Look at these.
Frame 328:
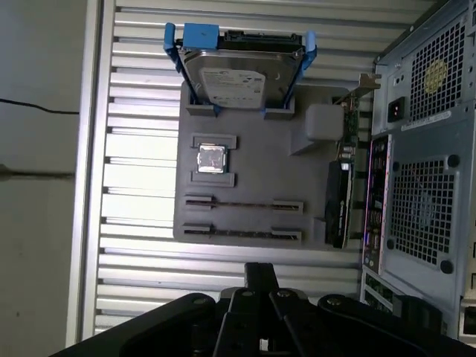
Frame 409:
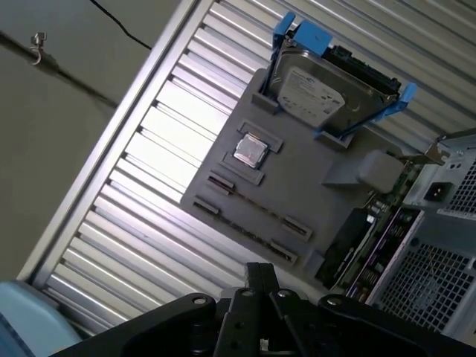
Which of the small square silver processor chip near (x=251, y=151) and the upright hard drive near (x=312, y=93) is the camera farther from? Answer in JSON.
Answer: {"value": "small square silver processor chip"}
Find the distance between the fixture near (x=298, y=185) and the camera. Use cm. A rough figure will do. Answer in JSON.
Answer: {"value_cm": 37}
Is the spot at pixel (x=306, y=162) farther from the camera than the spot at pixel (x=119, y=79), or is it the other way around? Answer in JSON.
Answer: {"value": "spot at pixel (x=119, y=79)"}
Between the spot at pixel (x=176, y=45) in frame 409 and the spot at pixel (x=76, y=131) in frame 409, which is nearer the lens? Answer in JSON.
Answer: {"value": "spot at pixel (x=176, y=45) in frame 409"}
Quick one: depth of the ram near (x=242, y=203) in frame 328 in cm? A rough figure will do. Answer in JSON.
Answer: {"value_cm": 37}
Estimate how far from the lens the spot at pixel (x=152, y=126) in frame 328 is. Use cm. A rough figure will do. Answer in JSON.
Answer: {"value_cm": 38}
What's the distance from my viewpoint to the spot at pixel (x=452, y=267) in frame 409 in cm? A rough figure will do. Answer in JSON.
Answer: {"value_cm": 25}
